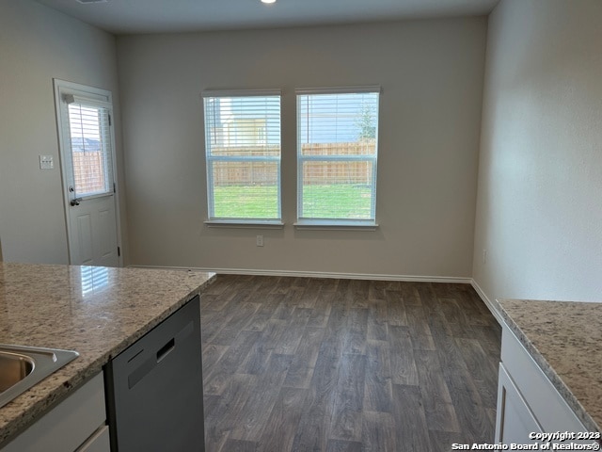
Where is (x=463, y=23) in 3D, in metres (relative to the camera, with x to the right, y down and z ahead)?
(1.60, -2.00, 4.18)

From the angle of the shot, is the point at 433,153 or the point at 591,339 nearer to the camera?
the point at 591,339

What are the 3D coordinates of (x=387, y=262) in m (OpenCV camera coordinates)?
(0.96, 0.40, 4.71)

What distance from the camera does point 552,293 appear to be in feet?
8.30

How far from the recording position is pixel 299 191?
476 cm

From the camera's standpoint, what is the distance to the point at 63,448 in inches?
39.0

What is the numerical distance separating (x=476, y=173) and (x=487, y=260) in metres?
0.97

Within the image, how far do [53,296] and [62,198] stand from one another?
2.94m

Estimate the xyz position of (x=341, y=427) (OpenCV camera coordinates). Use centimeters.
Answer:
(21, 104, 219)

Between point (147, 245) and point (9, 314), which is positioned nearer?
point (9, 314)

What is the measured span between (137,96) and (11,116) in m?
1.56

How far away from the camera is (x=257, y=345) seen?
10.4 ft

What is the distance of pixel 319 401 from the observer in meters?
2.43

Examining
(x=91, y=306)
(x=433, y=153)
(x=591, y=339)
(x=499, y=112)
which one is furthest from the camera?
(x=433, y=153)

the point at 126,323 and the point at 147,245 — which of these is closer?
the point at 126,323

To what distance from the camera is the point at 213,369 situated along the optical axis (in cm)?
279

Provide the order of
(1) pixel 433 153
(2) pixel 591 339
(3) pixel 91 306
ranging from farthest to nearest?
1. (1) pixel 433 153
2. (3) pixel 91 306
3. (2) pixel 591 339

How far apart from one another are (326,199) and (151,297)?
11.0ft

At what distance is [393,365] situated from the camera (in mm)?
2844

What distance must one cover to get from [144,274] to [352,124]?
3261mm

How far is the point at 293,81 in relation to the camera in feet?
14.9

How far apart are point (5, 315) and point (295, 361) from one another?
1.91 m

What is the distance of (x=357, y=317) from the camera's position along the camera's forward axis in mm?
3680
